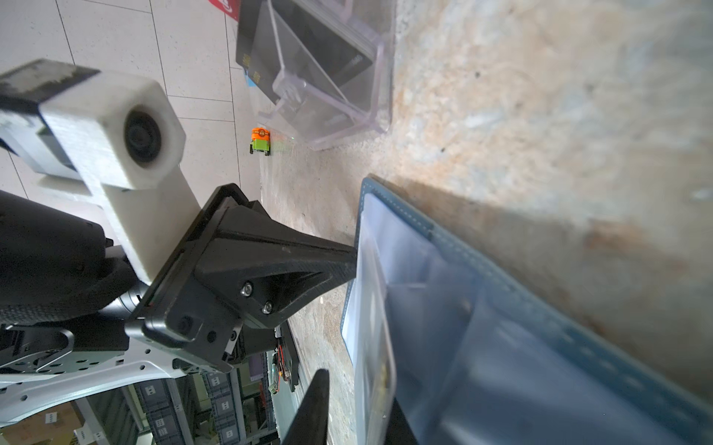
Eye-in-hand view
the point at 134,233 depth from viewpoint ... 11.1 cm
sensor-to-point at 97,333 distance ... 18.9 cm
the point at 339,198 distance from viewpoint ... 16.9 cm
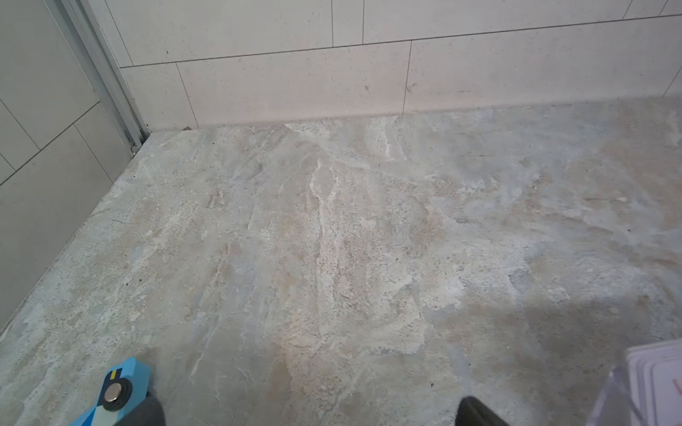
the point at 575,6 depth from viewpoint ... 40.5 cm
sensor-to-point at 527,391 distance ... 18.1 cm
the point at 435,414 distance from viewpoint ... 17.2 cm
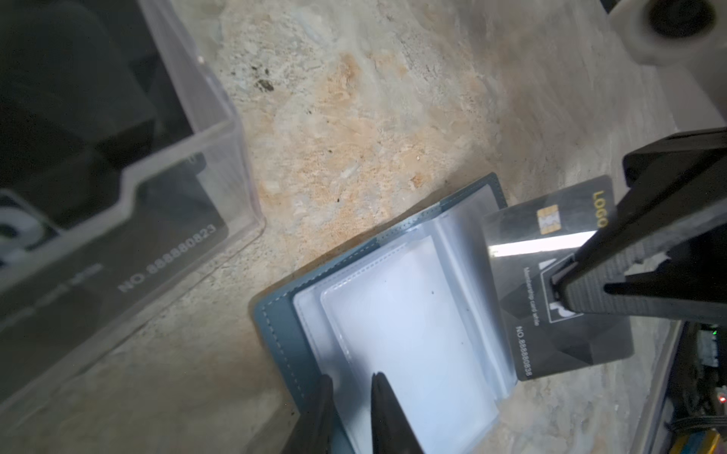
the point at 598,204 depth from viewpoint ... 11.2 cm
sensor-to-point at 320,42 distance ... 12.1 cm
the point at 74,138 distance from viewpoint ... 5.0 cm
